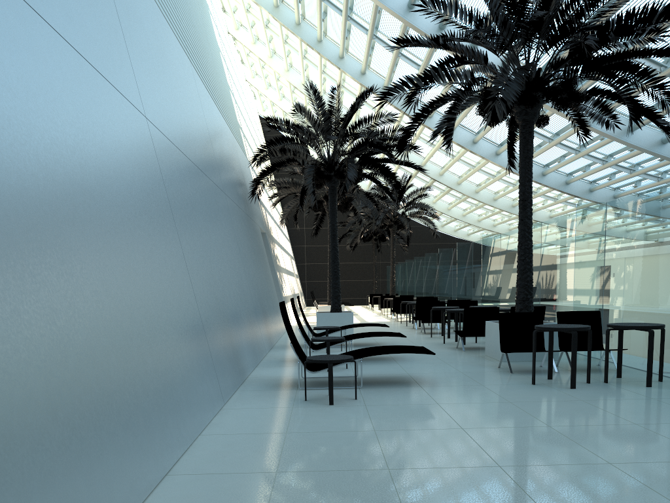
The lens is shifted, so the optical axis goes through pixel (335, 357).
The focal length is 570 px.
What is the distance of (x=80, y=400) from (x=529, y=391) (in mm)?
5516

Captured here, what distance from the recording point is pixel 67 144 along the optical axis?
382cm

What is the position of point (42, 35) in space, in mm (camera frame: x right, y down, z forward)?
(-1970, -2165, 3839)

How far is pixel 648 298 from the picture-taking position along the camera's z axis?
8.35 meters

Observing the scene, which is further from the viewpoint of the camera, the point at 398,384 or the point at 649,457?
the point at 398,384

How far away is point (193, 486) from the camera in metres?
3.90

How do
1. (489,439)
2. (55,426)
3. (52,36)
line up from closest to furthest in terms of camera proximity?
(55,426) → (52,36) → (489,439)

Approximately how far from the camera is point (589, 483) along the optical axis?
3.81m

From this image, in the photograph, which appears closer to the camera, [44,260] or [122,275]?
[44,260]

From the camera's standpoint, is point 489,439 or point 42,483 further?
point 489,439

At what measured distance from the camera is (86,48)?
473cm

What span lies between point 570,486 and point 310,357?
3597 mm

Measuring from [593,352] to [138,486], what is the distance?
8479 millimetres

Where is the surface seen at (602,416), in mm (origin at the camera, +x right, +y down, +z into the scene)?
(2662, 588, 5681)

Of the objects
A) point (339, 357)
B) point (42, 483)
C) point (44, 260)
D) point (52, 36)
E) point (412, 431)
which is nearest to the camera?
point (42, 483)

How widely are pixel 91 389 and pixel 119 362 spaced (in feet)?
1.73

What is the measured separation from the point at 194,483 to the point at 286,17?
2104 centimetres

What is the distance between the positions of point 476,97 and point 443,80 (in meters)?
1.23

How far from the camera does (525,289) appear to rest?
10.1 metres

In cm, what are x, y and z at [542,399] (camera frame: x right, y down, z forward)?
(240, 48, 660)

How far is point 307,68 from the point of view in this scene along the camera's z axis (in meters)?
25.2

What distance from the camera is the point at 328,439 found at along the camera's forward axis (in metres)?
5.05

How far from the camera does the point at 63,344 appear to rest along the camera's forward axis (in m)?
3.08
